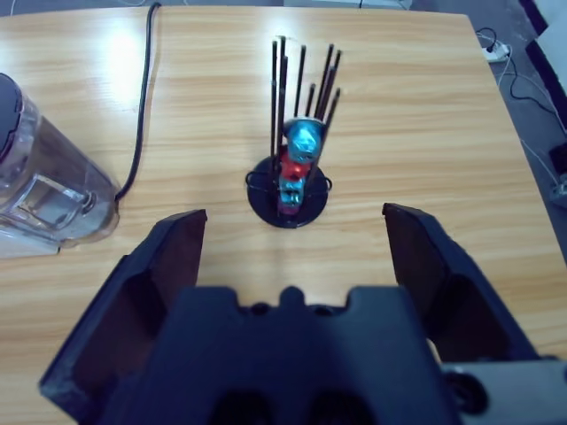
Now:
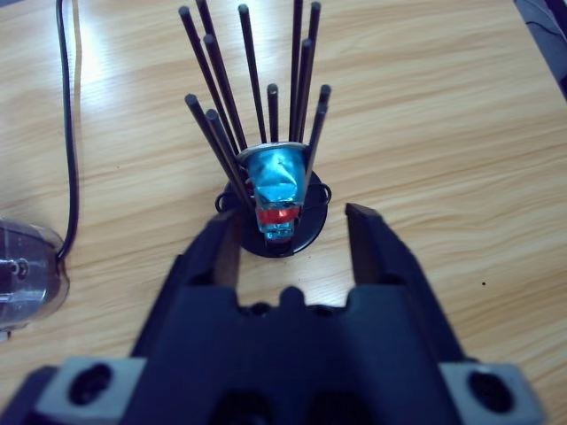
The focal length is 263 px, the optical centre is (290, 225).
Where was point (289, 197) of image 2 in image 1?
[310, 149]
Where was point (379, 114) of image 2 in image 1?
[376, 139]
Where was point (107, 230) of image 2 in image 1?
[156, 186]
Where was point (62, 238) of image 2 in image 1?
[121, 185]
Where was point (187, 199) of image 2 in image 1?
[221, 174]
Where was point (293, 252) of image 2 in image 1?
[296, 226]
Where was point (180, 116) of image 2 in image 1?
[225, 114]
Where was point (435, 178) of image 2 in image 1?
[412, 191]
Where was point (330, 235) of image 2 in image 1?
[324, 219]
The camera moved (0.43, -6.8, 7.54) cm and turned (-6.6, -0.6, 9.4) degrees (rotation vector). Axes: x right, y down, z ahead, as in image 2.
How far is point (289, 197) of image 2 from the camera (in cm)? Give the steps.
Same point in image 1: (310, 149)
Lens distortion: small
With the camera's turn undone = (310, 149) rotated by (6.6, 0.6, -9.4) degrees = (298, 112)
Disparity in y = 112 - 197 = -85 px
Pixels from centre = 112 - 225 = -113 px
Depth = (focal length * move down - pixels from centre * move ahead) / disparity = (263 * (-6.8) - (-113) * 7.54) / (-85) = (-1788.4 - (-852.02)) / (-85) = -936.38 / (-85) = 11.0 cm
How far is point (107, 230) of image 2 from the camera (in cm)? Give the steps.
Same point in image 1: (156, 186)
Lens distortion: small
With the camera's turn undone = (156, 186) rotated by (6.6, 0.6, -9.4) degrees = (150, 178)
Disparity in y = 178 - 230 = -52 px
Pixels from centre = 178 - 225 = -47 px
Depth = (focal length * move down - pixels from centre * move ahead) / disparity = (263 * (-6.8) - (-47) * 7.54) / (-52) = (-1788.4 - (-354.38)) / (-52) = -1434.02 / (-52) = 27.6 cm
